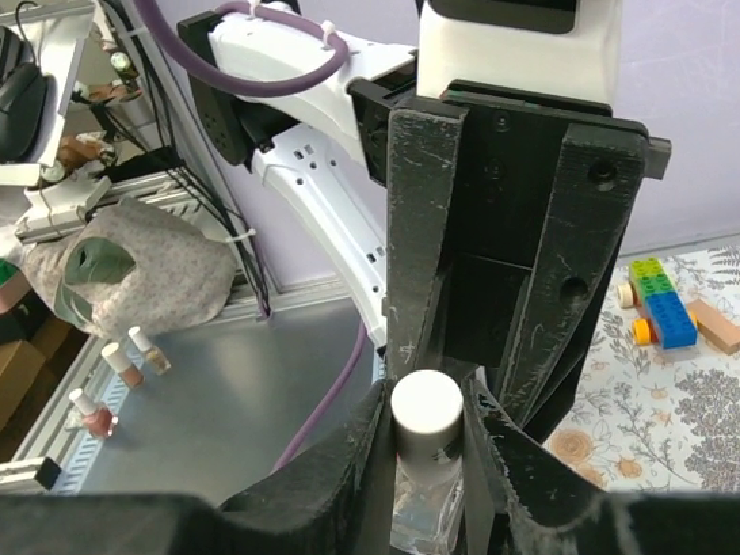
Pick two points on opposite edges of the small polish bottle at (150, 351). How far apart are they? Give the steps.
Real size ≈ 7.1 cm
Endpoints: (131, 327), (166, 371)
Apparent size = √((166 − 131)² + (371 − 327)²) = 56 px
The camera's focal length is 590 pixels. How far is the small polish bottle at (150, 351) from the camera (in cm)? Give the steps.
Depth = focal length × real size ÷ apparent size = 590 × 7.1 ÷ 56 = 74.8 cm
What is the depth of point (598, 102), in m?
0.17
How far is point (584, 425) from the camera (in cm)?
56.6
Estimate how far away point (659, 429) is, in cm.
54.4
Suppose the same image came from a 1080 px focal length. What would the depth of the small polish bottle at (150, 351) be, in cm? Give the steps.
Depth = focal length × real size ÷ apparent size = 1080 × 7.1 ÷ 56 = 136.9 cm
